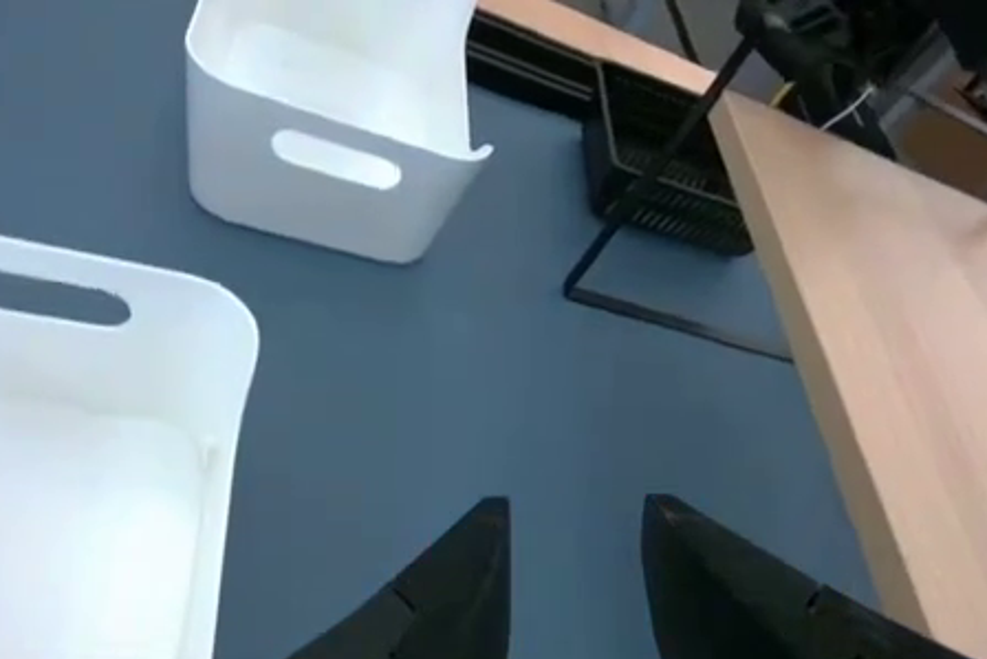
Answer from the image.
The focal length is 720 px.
Of two statements, 'the white basket at [333, 157] is left of the centre' and 'the white basket at [333, 157] is right of the centre', which is false, the first or the second?
(A) the second
(B) the first
A
If an object sitting exactly at the photo's centre swapped places with the white basket at [333, 157], which way would the white basket at [333, 157] move, right or left?
(A) left
(B) right
B
